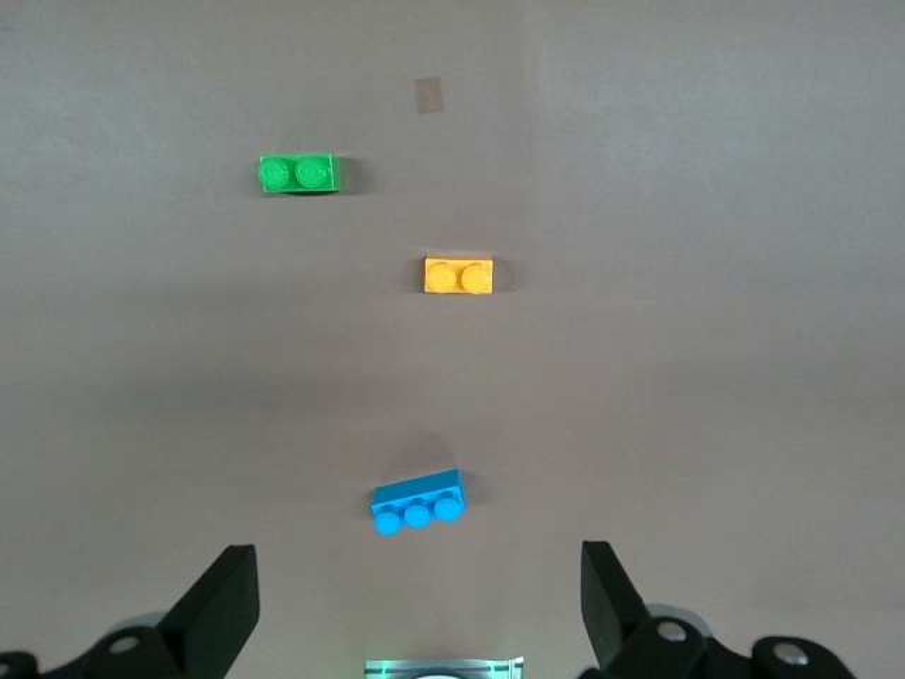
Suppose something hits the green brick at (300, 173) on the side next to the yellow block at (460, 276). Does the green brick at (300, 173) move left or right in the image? left
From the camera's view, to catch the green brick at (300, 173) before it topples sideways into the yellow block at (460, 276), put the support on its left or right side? right
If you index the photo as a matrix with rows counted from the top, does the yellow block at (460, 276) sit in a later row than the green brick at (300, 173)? yes
